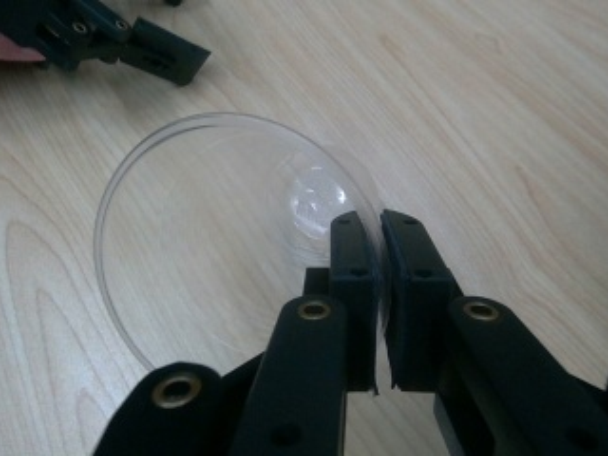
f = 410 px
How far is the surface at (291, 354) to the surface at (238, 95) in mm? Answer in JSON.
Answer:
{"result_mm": 199}
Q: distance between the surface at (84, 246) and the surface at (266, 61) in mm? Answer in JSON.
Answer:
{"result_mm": 142}
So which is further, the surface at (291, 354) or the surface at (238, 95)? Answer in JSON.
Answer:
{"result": "surface at (238, 95)"}
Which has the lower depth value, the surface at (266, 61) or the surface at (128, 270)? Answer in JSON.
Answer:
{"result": "surface at (128, 270)"}
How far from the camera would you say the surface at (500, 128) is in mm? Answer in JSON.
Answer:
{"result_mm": 223}
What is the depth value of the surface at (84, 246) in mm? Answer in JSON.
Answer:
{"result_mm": 193}
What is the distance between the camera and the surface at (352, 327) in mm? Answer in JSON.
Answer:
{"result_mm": 80}
